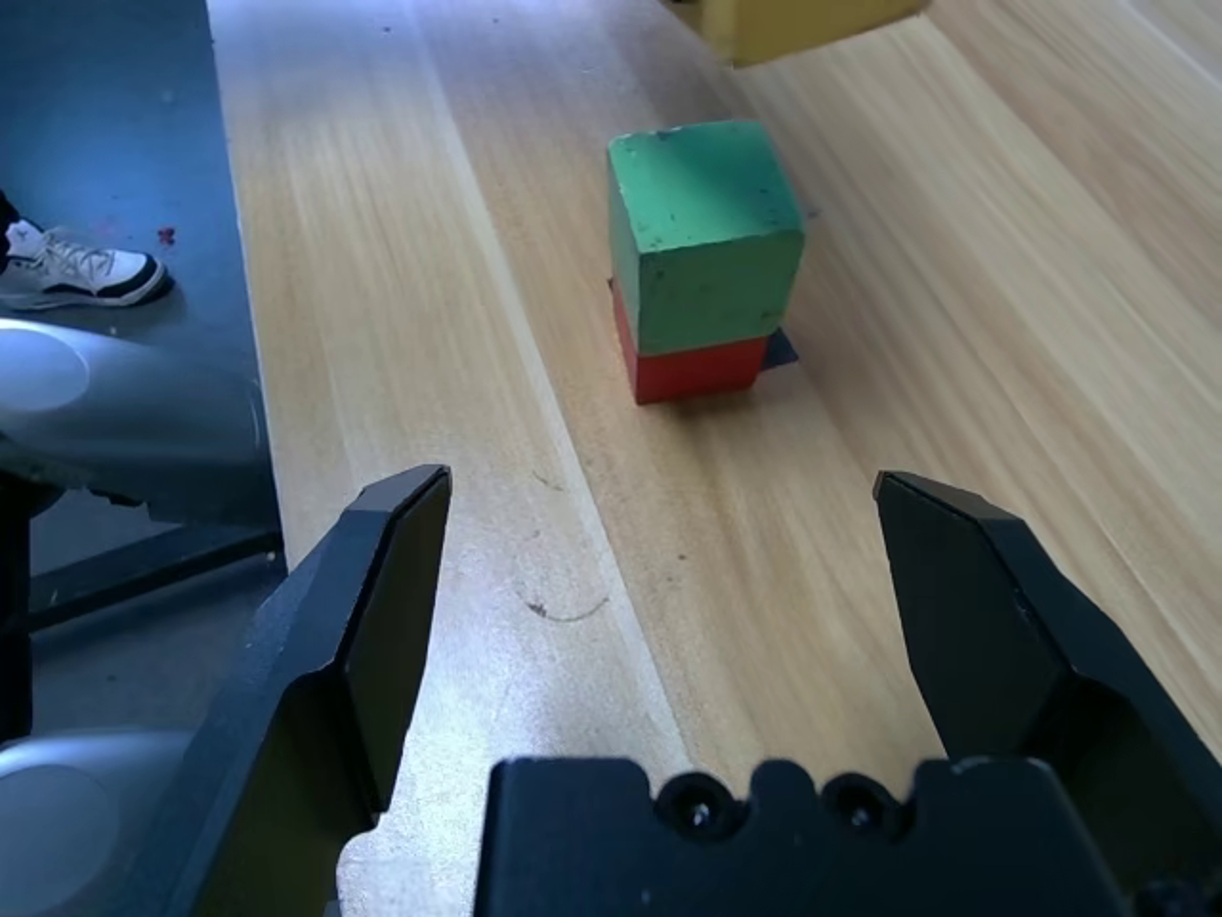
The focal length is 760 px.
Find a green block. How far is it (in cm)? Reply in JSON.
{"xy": [707, 218], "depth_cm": 17.3}
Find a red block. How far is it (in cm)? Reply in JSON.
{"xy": [728, 367], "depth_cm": 23.0}
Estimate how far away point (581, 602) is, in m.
0.210
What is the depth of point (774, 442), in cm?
23.4
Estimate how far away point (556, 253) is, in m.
0.274
